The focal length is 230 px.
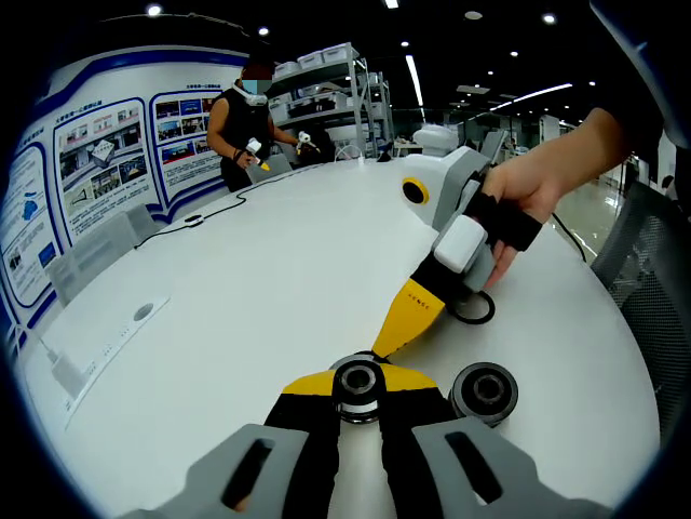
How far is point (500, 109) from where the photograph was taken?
14.639 ft

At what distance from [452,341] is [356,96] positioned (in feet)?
7.269

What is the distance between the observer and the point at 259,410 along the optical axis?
0.393 feet

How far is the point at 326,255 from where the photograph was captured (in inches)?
11.53

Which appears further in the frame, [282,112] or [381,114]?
[381,114]

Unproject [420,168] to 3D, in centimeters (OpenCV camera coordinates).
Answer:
(5.6, -8.1, 17.3)

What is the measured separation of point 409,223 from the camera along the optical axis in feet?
1.174

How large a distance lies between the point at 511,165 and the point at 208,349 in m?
0.303

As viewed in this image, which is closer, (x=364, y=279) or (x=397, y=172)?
(x=364, y=279)

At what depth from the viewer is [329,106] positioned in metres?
1.858

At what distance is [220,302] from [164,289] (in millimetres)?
148

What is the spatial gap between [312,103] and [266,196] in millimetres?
1802

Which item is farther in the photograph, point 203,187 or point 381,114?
point 381,114

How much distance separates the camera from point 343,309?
0.201 meters

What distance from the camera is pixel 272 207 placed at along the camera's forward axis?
1.871 feet

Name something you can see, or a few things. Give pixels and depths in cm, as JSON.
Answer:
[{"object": "person", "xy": [245, 119], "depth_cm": 99.2}, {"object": "metal wheel", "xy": [358, 390], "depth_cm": 10.5}]

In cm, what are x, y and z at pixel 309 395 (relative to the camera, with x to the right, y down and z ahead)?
(-1.8, 5.4, 8.3)

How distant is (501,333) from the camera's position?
14.8 cm
